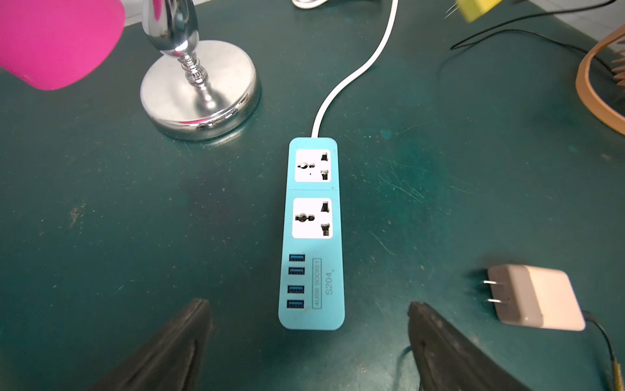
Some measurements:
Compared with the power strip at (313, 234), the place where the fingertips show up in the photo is lower.
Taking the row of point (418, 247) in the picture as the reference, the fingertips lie below it.
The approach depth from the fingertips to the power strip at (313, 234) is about 0.083 meters.
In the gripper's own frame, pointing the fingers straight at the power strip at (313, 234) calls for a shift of 0.002 meters right and 0.022 meters down.
